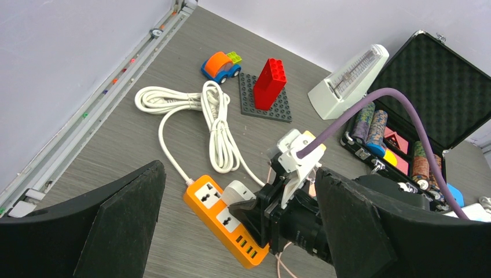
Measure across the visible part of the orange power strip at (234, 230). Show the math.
Real size ≈ 15.8 cm
Endpoints: (193, 183), (261, 260)
Apparent size = √((261 - 193)² + (260 - 183)²) = 103 px
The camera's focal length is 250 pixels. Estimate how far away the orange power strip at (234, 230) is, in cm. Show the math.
Depth = focal length × real size / apparent size = 250 × 15.8 / 103 = 38.3 cm
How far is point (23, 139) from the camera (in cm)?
37.1
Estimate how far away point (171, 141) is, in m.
0.462
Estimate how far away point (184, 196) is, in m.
0.403
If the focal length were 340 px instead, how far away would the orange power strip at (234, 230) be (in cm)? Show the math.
Depth = focal length × real size / apparent size = 340 × 15.8 / 103 = 52.2 cm
